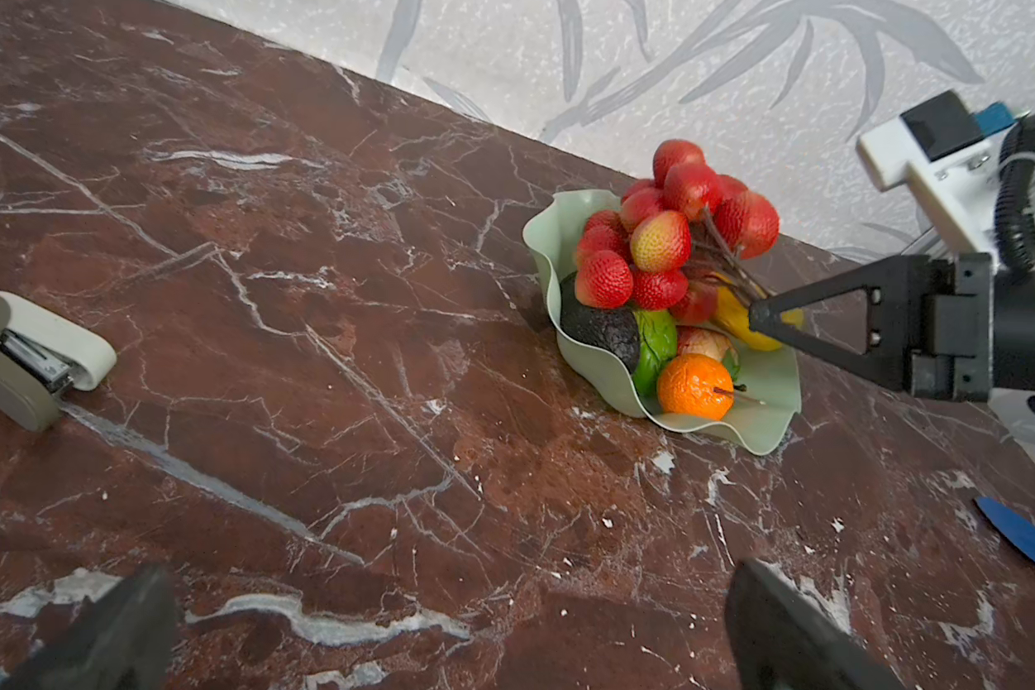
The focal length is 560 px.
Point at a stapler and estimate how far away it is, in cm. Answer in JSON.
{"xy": [18, 352], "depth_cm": 24.6}
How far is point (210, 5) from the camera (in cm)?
56.1
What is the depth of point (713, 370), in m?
0.38
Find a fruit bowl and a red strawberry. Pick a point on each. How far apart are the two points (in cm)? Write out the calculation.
Fruit bowl: pixel (757, 418), depth ≈ 37.8 cm
Red strawberry: pixel (663, 242), depth ≈ 35.6 cm
Difference in the image plane ≈ 13.2 cm
Depth difference = 37.8 - 35.6 = 2.2 cm
Straight-line distance = √(difference in the image plane² + depth difference²) = √(13.2² + 2.2²) = 13.4 cm
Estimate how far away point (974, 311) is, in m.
0.26
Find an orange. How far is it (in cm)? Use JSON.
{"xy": [696, 384], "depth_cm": 37.3}
